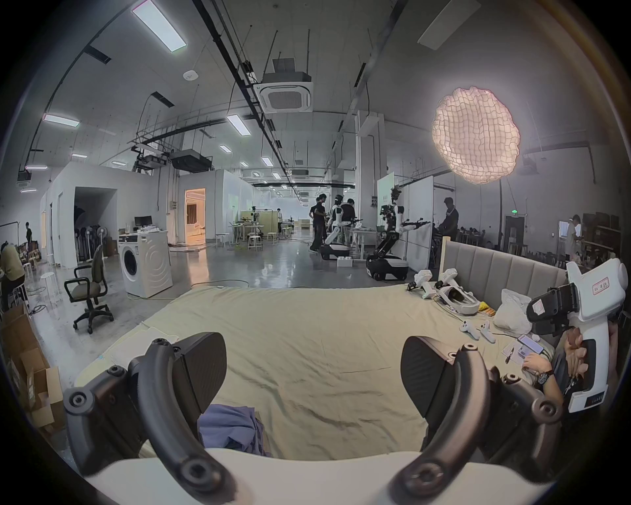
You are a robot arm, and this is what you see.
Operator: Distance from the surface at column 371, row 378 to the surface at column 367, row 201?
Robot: Approximately 6.298 metres.
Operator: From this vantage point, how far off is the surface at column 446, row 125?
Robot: Approximately 1.075 metres.
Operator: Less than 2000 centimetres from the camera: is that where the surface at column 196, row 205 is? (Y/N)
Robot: Y.
